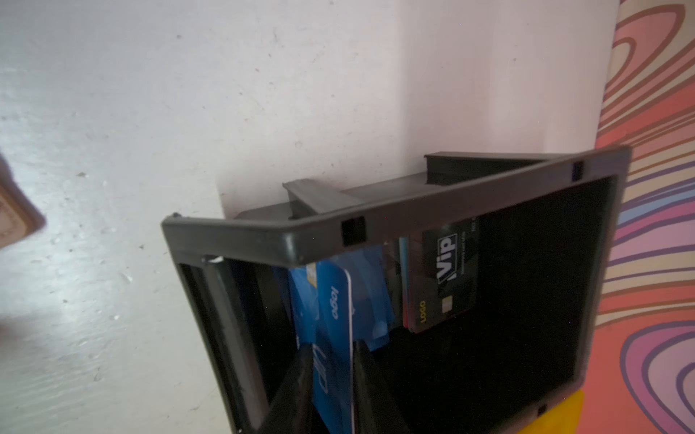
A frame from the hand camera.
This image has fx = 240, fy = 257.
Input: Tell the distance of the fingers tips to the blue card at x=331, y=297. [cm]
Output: 2.5 cm
